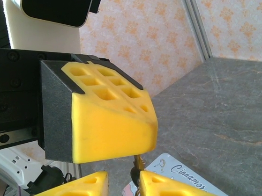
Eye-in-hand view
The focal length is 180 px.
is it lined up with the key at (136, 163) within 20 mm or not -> yes
